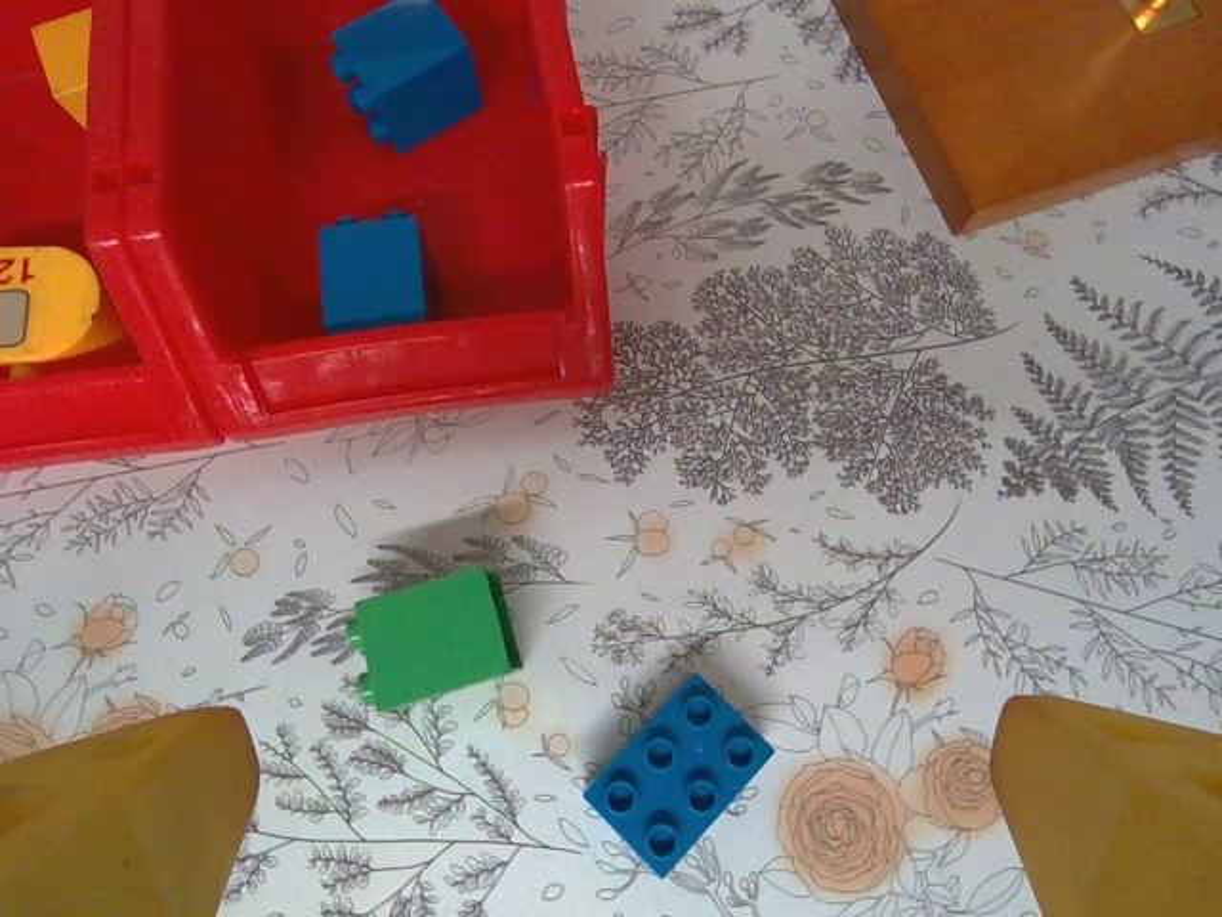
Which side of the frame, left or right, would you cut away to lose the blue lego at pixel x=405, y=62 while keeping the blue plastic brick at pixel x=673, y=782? left
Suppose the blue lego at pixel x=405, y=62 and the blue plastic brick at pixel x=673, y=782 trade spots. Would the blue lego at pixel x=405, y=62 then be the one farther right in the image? yes
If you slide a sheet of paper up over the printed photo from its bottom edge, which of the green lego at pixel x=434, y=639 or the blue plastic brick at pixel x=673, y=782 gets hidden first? the blue plastic brick
